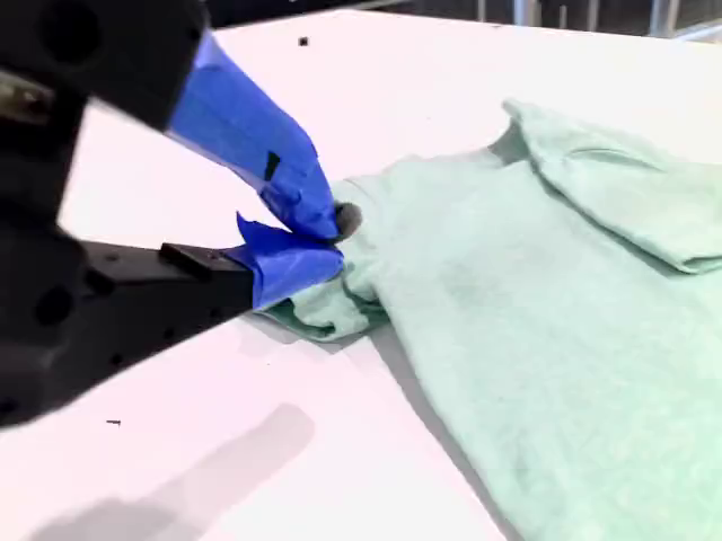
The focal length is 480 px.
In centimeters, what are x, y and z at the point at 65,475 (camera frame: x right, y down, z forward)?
(-8.2, 6.0, 12.7)

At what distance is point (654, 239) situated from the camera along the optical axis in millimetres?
170

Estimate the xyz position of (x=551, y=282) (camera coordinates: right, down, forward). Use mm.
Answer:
(56, 8, 165)

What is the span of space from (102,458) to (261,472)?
0.04 m

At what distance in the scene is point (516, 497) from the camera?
108mm

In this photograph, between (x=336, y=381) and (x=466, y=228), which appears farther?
(x=466, y=228)

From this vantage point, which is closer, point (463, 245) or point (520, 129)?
point (463, 245)

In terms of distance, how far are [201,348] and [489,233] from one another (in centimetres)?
11.5

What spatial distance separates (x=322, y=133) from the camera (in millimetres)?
357

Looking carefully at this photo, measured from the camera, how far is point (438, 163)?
10.39 inches

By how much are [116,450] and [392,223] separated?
0.414ft

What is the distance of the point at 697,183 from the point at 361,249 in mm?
141

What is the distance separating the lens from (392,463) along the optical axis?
0.395 ft

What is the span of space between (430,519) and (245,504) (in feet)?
0.14

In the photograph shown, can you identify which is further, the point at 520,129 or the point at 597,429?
the point at 520,129

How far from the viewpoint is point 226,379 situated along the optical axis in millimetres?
151

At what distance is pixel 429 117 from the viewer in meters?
0.36

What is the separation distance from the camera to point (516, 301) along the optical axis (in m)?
0.16

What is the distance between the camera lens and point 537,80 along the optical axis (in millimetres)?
420

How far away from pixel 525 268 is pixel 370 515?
0.330ft

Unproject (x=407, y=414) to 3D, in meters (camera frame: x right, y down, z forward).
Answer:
(0.006, 0.046, 0.132)

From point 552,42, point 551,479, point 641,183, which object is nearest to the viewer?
point 551,479

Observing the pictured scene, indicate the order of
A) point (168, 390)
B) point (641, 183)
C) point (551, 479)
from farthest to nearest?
point (641, 183), point (168, 390), point (551, 479)
